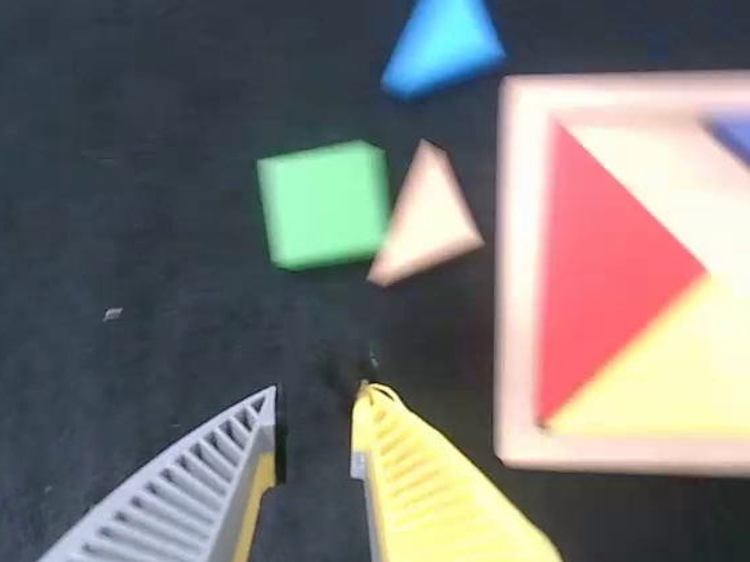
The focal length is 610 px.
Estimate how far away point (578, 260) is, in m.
0.18
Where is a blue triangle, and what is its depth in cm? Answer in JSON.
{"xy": [442, 50], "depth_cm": 19.0}
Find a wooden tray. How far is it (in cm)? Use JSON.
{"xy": [517, 263], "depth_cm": 18.4}
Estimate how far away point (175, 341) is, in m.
0.20
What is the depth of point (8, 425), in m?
0.20
